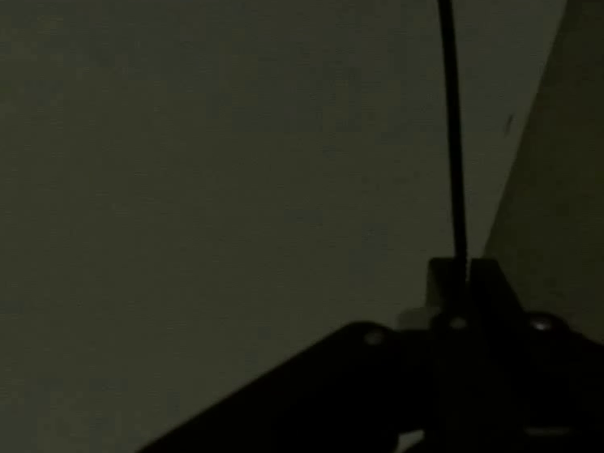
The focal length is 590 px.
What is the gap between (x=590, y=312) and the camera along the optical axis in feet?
0.737

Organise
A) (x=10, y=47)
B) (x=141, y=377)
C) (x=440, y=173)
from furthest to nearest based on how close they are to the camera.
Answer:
(x=141, y=377) > (x=440, y=173) > (x=10, y=47)

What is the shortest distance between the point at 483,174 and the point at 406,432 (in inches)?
4.11

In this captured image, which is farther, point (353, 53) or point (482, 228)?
point (482, 228)

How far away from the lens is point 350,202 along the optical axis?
0.201 metres

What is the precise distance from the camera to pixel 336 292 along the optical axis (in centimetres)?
21.3

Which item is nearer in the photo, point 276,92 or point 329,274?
point 276,92

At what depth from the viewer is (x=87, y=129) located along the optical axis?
0.186 m

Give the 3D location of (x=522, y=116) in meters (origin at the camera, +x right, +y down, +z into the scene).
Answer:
(0.073, -0.037, 0.192)

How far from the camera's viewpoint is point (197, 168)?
0.633 feet

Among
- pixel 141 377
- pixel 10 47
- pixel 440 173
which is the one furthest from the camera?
pixel 141 377

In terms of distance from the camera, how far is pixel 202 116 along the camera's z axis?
18.7 cm

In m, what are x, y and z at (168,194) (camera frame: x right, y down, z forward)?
(-0.042, -0.010, 0.196)

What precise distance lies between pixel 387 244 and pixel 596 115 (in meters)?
0.084

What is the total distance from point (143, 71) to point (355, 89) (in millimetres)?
63

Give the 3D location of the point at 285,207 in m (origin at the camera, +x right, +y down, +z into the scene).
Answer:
(-0.005, -0.006, 0.200)

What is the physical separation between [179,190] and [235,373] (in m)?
0.073

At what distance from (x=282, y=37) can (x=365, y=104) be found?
1.28 inches

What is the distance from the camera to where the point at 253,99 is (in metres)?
0.186

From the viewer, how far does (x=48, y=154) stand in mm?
189

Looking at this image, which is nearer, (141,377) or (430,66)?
(430,66)

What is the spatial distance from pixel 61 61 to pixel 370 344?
0.410 feet

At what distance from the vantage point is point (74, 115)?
0.185m
